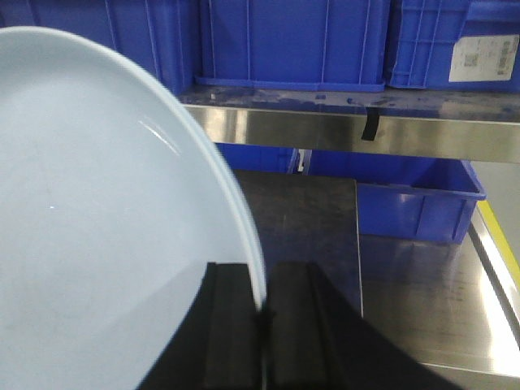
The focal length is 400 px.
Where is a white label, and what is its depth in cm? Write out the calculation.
Position in the image: (483, 59)
Endpoints: (483, 36), (484, 81)
Apparent span = sqrt((484 - 483)^2 + (81 - 36)^2) = 45 px
Actual span: about 7.6 cm
Depth = focal length * actual span / apparent span = 400 * 7.6 / 45 = 67.6 cm
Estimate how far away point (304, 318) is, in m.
0.088
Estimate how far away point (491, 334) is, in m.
0.865
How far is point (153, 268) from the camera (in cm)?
15.3
